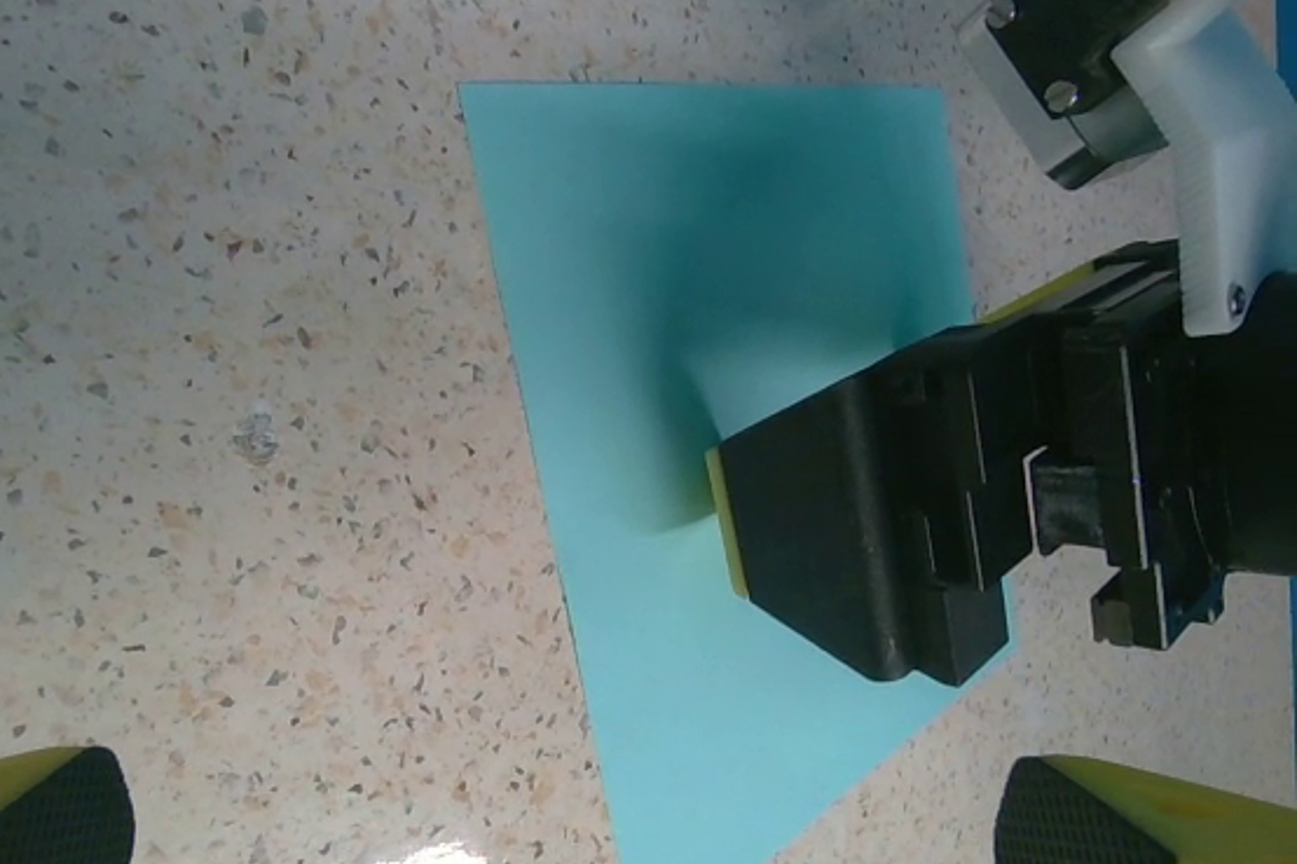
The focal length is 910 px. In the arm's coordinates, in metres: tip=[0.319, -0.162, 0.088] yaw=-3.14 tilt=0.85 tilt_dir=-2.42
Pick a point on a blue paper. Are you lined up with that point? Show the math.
Blue paper: at (712, 251)
Where the gripper would land if it went straight down: (258, 682)
Offset right in the image ≈ 0.113 m
Offset up in the image ≈ 0.094 m
Image right, in the arm's axes = (cos(yaw), sin(yaw)) = (cos(-3.14), sin(-3.14)) = (-1.000, -0.002)
Image up, in the arm's axes = (-sin(yaw), cos(yaw)) = (0.002, -1.000)
Move = offset right × image right + offset up × image up = 0.113 × (-1.000, -0.002) + 0.094 × (0.002, -1.000) = (-0.113, -0.094) m
New position = tip + move = (0.319, -0.162) + (-0.113, -0.094) = (0.206, -0.256) m
Length of the move = √((-0.113)² + (-0.094)²) = 0.147 m
Lined up (within 0.02 m)? 0.147 ≥ 0.02, so no
